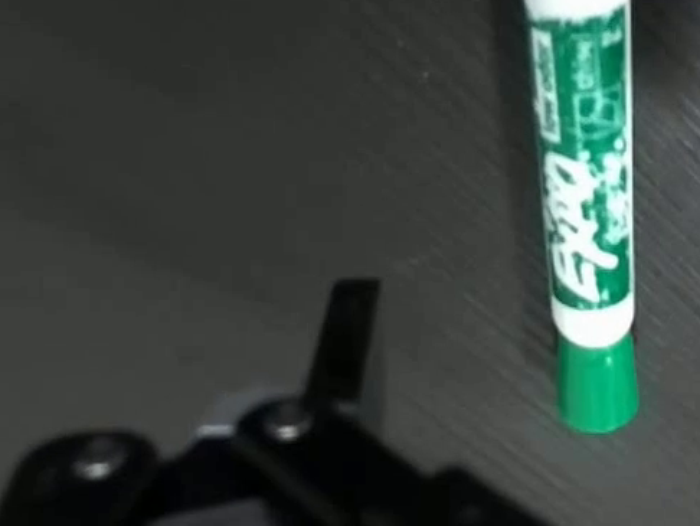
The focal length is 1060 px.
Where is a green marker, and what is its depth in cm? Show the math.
Position in the image: (584, 154)
Edge pixels: (540, 157), (632, 155)
Span in the image = √((632 − 540)² + (157 − 155)²) = 92 px
True span ≈ 1.7 cm
Distance = focal length × true span ÷ span in the image = 1060 × 1.7 ÷ 92 = 19.6 cm
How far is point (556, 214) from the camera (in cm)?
19.9
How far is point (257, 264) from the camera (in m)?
0.227
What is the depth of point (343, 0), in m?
0.193
